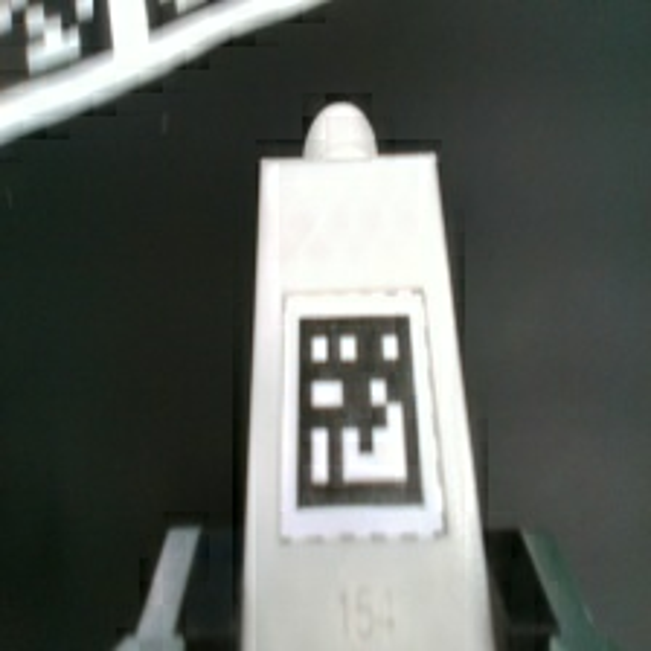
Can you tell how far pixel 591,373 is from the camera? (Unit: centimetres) Somewhere near 12.9cm.
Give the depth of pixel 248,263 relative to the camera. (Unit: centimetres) I'd say 14.1cm.
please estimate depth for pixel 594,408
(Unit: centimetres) Close to 12.6cm.
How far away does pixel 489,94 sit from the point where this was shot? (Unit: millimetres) Around 163mm.
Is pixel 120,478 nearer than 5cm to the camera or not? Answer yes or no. no
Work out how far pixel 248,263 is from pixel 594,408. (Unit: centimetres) I'd say 10.1cm.
